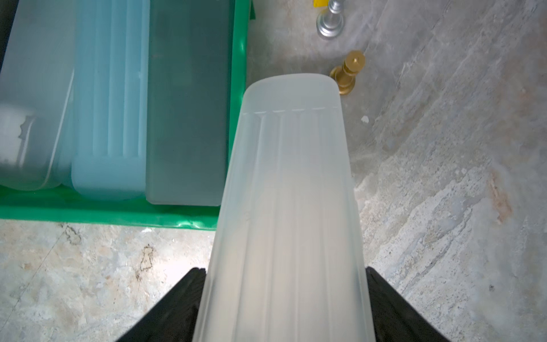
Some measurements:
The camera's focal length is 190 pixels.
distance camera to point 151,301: 22 cm
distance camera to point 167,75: 17 cm
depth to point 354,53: 17 cm
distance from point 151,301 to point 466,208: 37 cm
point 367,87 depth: 21 cm
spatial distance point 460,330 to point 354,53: 30 cm
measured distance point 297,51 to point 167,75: 14 cm
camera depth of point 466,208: 21 cm
